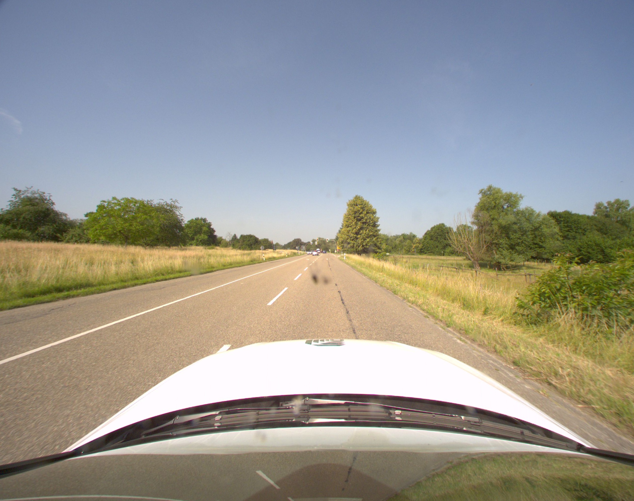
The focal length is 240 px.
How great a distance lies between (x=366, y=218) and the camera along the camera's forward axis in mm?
50728

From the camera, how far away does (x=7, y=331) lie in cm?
447

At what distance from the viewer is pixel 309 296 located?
7807 mm

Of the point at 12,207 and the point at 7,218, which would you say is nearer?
the point at 7,218

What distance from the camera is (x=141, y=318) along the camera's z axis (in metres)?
5.38

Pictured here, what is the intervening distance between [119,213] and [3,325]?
3214 centimetres

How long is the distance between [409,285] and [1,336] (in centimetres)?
1193

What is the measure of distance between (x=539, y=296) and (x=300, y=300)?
597 centimetres

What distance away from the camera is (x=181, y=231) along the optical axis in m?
54.5

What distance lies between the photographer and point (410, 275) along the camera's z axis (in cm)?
1287

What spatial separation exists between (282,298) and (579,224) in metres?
90.2

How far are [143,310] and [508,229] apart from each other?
2291 inches

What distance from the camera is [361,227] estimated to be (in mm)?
51333

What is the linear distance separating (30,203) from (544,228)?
9852 centimetres

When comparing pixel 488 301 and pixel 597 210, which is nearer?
pixel 488 301

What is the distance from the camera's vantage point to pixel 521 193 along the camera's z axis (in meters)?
50.7

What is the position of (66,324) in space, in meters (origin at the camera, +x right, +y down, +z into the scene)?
(-5.25, 1.54, 4.88)

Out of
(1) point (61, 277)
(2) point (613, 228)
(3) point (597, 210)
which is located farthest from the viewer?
(3) point (597, 210)

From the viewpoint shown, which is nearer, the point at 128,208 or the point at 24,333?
the point at 24,333

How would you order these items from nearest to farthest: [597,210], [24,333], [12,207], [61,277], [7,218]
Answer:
1. [24,333]
2. [61,277]
3. [7,218]
4. [12,207]
5. [597,210]

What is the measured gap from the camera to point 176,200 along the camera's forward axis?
169ft

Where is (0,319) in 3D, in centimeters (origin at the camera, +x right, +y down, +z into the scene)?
(-729, 157, 538)

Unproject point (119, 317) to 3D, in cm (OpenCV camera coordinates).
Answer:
(-463, 154, 544)
